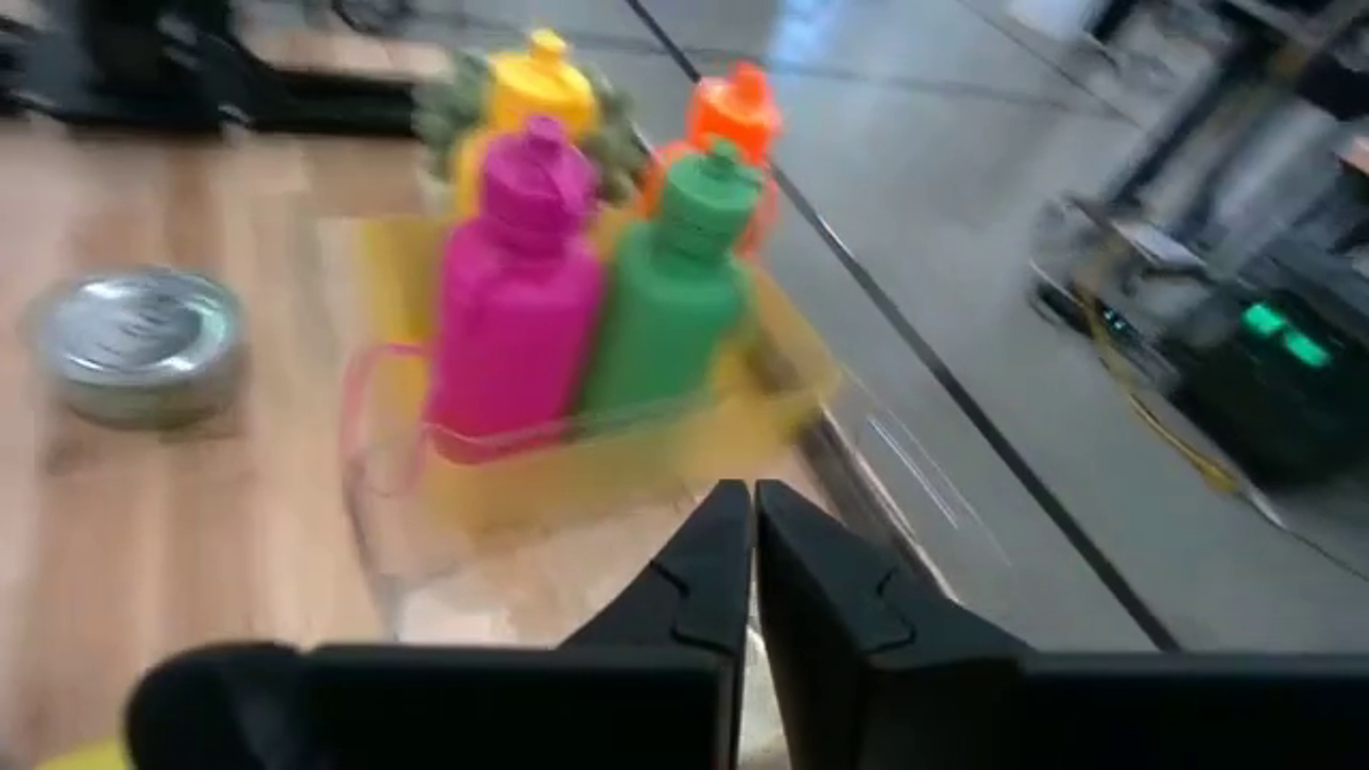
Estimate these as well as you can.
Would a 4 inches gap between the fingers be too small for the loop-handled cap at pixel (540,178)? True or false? False
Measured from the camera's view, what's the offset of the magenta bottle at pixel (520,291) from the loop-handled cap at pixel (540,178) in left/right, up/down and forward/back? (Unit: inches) left 0.5, down 1.6 and forward 0.9
